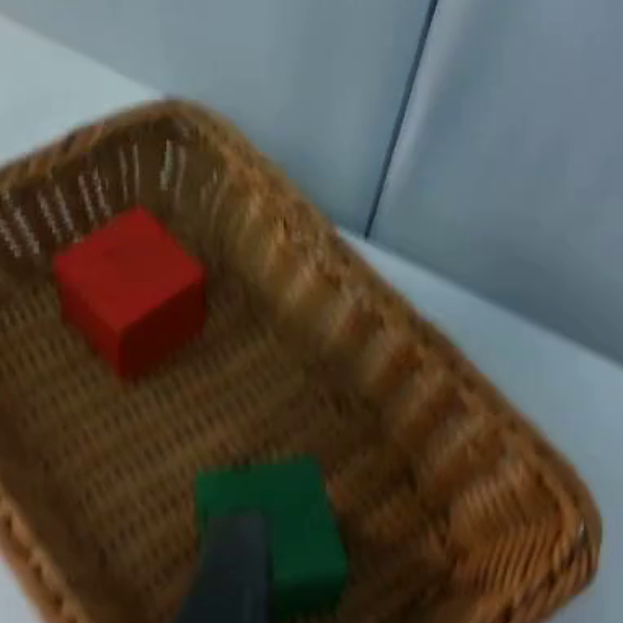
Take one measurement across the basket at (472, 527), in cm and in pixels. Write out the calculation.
Real size ≈ 19.3 cm
Edge pixels: (7, 557), (403, 302)
Apparent size = √((403 − 7)² + (557 − 302)²) = 471 px
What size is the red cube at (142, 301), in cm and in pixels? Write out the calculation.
Real size ≈ 6.8 cm
Edge pixels: (83, 239), (182, 343)
Apparent size = √((182 − 83)² + (343 − 239)²) = 144 px
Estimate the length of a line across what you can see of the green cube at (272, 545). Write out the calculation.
Real size ≈ 6.2 cm
Edge pixels: (254, 464), (290, 619)
Apparent size = √((290 − 254)² + (619 − 464)²) = 159 px
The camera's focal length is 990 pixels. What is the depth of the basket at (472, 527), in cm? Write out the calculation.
Distance = focal length × real size ÷ apparent size = 990 × 19.3 ÷ 471 = 40.6 cm
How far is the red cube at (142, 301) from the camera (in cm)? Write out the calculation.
Distance = focal length × real size ÷ apparent size = 990 × 6.8 ÷ 144 = 46.8 cm
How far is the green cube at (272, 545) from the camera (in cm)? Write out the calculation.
Distance = focal length × real size ÷ apparent size = 990 × 6.2 ÷ 159 = 38.6 cm
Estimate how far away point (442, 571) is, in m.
0.415
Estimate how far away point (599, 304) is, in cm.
50.3
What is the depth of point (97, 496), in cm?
43.0
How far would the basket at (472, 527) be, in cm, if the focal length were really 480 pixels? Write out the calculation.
Distance = focal length × real size ÷ apparent size = 480 × 19.3 ÷ 471 = 19.7 cm
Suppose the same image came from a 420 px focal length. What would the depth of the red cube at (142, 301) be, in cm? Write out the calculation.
Distance = focal length × real size ÷ apparent size = 420 × 6.8 ÷ 144 = 19.8 cm
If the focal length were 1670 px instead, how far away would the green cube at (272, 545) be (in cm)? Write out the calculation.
Distance = focal length × real size ÷ apparent size = 1670 × 6.2 ÷ 159 = 65.1 cm
